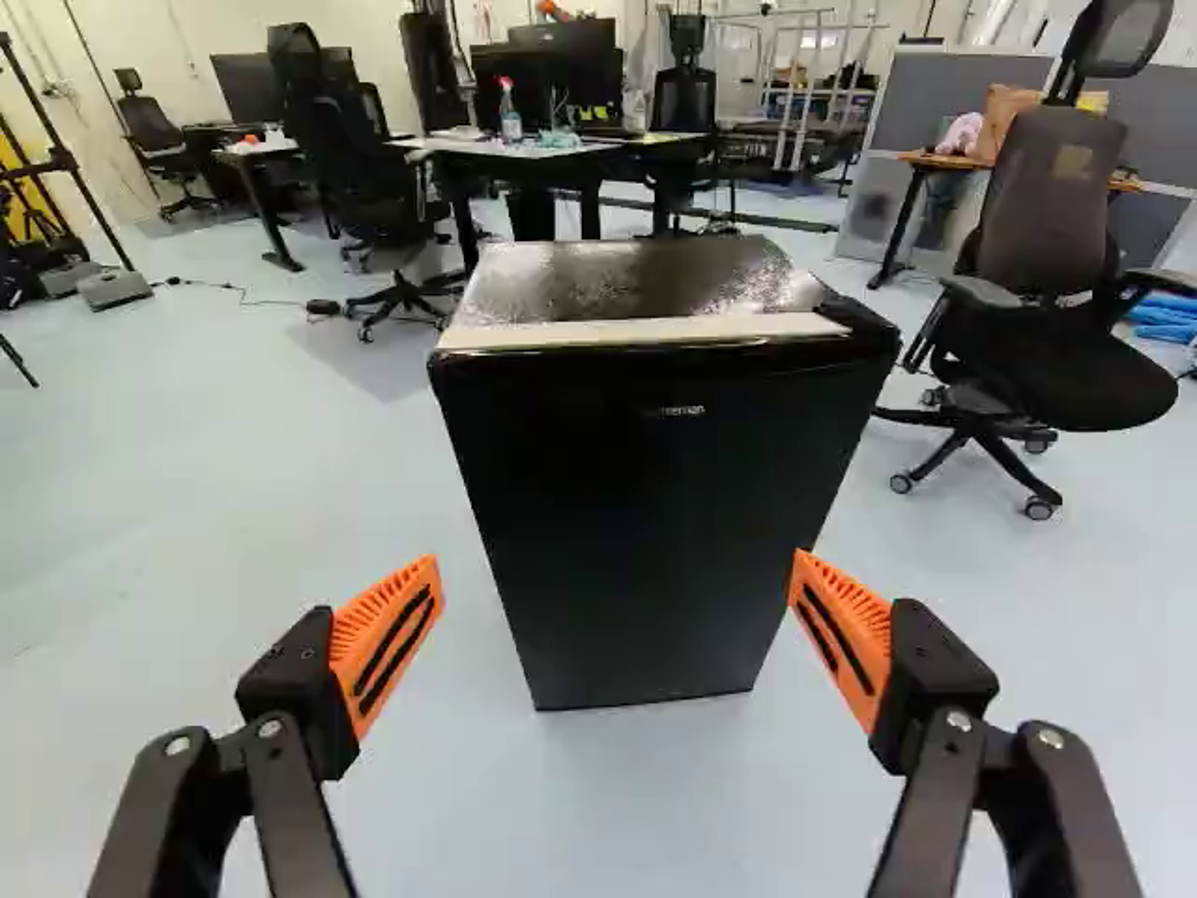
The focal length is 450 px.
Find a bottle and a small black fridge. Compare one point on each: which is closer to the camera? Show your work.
Bottle: at (511, 116), depth ≈ 207.6 cm
Small black fridge: at (646, 496), depth ≈ 54.8 cm
Depths: 54.8 < 207.6
Answer: small black fridge
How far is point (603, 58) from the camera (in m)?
2.11
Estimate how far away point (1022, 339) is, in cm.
123.4
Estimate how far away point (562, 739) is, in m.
0.89
